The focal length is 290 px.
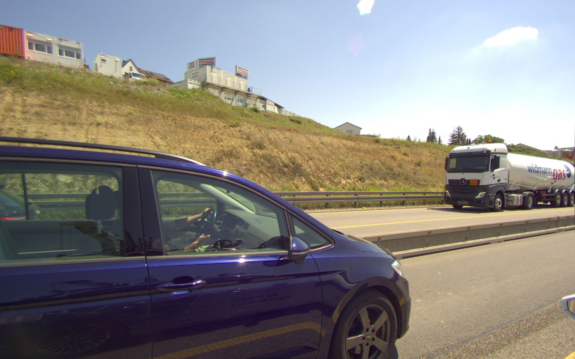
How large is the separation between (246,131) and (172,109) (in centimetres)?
571

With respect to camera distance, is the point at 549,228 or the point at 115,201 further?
the point at 549,228

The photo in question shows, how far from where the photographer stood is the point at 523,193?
1829 cm

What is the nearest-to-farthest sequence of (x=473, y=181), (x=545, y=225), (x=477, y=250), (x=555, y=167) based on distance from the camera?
(x=477, y=250), (x=545, y=225), (x=473, y=181), (x=555, y=167)

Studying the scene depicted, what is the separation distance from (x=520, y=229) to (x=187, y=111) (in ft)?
71.6

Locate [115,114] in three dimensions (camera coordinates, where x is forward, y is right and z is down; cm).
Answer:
(1943, -1150, -427)

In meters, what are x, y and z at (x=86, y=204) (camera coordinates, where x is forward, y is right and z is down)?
(1.48, -1.02, 0.11)

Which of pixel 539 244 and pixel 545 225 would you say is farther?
pixel 545 225

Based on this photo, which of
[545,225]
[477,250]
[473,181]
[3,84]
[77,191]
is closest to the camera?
[77,191]

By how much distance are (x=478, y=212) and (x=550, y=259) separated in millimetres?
9043

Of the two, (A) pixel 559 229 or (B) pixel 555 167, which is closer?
(A) pixel 559 229

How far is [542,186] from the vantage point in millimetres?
20813

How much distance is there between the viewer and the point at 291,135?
25973mm

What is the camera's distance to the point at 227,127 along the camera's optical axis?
23329 mm

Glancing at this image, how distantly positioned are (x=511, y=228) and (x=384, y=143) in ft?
82.3

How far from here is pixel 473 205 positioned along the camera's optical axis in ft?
59.4

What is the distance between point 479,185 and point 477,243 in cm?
1081

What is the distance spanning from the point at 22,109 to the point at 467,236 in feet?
73.5

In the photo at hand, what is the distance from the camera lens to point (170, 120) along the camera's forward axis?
21.2 metres

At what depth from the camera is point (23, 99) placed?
17.6 metres

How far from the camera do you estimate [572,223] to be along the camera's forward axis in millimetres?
10460

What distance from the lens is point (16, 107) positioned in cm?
1683

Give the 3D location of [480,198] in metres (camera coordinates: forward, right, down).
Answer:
(17.46, 11.32, 0.94)
